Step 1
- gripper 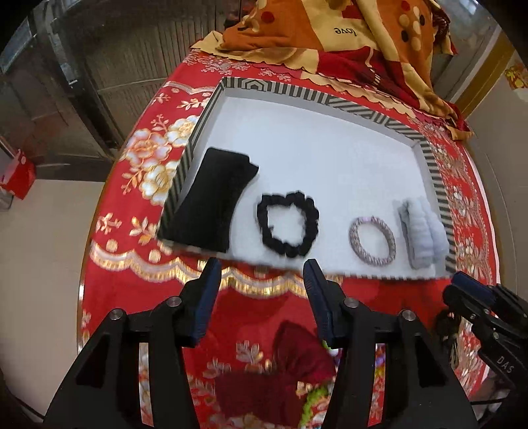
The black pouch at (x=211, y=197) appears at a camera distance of 16 centimeters.
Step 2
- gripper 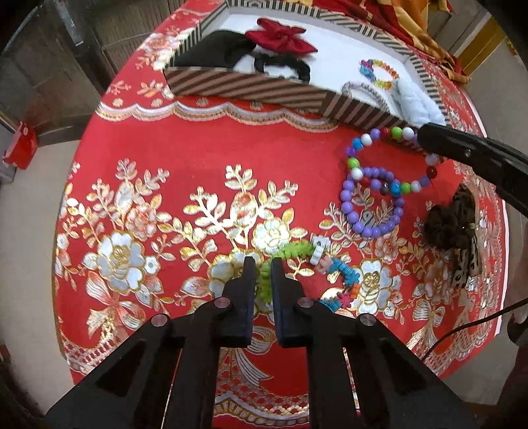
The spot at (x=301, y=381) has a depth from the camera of 12 centimeters.
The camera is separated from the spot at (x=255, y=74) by 13 centimeters.
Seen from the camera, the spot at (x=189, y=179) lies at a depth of 15 centimeters.
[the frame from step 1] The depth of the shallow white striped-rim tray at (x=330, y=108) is 25 centimeters.
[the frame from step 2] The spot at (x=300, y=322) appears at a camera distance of 7 centimeters.
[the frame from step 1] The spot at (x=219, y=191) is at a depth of 16 centimeters.
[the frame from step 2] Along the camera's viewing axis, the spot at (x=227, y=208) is 15 centimeters out.
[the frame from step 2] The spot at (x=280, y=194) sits 15 centimeters from the camera.
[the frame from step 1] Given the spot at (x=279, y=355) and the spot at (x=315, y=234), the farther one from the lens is the spot at (x=315, y=234).
